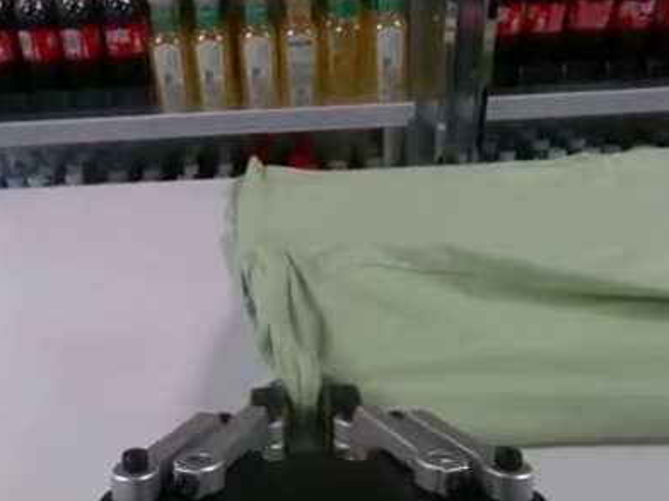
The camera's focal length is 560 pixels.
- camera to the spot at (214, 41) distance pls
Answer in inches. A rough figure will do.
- 31 inches
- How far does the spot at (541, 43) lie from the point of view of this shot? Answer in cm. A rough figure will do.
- 87 centimetres
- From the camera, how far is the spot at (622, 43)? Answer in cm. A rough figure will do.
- 90 centimetres
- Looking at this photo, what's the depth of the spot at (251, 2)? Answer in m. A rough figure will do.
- 0.80 metres
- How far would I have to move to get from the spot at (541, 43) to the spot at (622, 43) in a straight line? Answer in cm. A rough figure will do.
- 13 centimetres
